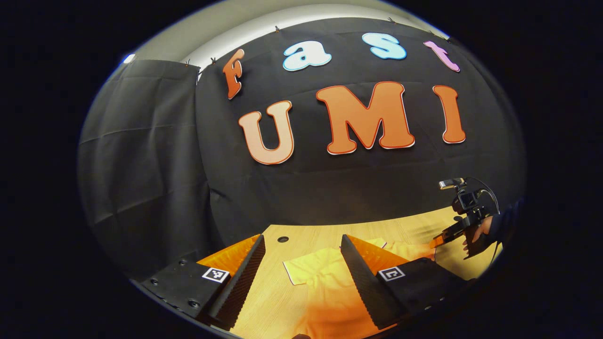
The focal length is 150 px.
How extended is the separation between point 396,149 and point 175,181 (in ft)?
3.466

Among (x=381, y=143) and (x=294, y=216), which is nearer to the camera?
(x=381, y=143)

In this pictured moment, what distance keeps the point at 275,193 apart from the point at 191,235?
57.0cm

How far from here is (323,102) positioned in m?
0.553

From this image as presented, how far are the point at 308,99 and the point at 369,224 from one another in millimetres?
712

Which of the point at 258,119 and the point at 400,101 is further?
the point at 258,119

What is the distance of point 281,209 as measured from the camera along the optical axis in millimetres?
787

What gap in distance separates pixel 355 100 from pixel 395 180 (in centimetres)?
41.4

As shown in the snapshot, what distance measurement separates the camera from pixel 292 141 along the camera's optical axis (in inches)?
25.50

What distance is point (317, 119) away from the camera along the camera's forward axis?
0.587 m

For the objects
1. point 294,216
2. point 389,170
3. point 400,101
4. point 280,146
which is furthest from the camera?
point 294,216

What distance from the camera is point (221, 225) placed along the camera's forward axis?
0.768m

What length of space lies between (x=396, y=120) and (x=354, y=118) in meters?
0.176

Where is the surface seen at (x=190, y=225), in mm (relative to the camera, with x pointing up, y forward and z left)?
(-325, 612, 601)

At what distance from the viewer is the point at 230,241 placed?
784mm

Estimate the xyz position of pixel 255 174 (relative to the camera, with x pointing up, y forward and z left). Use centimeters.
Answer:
(-0.7, 78.8, 24.7)

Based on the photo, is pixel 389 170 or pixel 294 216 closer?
pixel 389 170

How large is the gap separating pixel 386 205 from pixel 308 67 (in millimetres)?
819

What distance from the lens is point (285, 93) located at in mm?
597

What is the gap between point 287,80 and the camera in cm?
57.8

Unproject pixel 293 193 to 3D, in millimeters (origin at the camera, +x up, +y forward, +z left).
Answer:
(-115, 738, 35)

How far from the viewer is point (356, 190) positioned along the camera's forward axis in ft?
2.096

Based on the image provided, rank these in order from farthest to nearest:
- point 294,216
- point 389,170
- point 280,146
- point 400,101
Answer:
point 294,216
point 280,146
point 389,170
point 400,101
